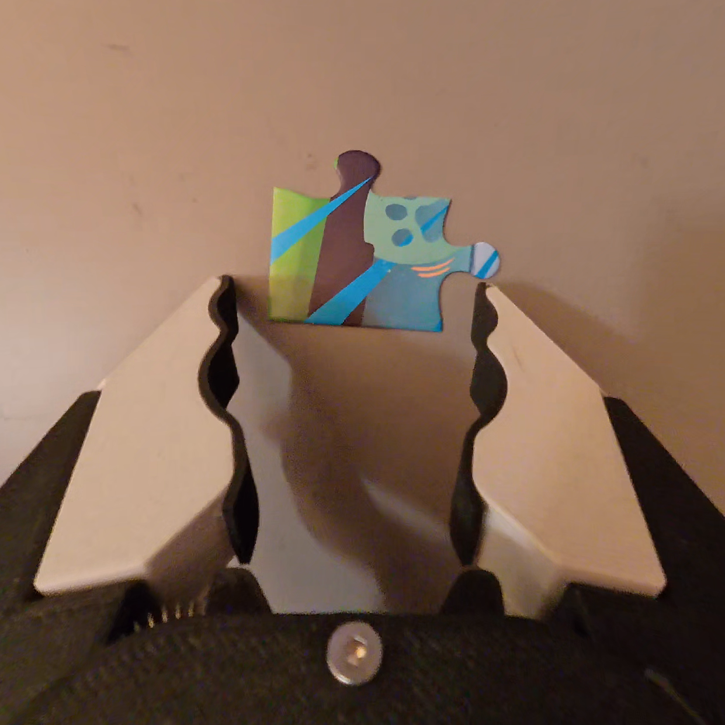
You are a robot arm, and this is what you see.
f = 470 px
Estimate how far from the lens the table at pixel column 106, row 14 is.
(A) 288 mm
(B) 139 mm
B
Depth of pixel column 661, row 635 from the viewer?
(A) 126 mm
(B) 58 mm
(C) 275 mm
B
What's the distance between the table at pixel column 106, row 14 and pixel column 63, row 122?
(A) 64 mm
(B) 36 mm
B
Work out how far pixel column 134, row 55 is from the camera's viewpoint.
(A) 141 mm
(B) 240 mm
(C) 83 mm
A
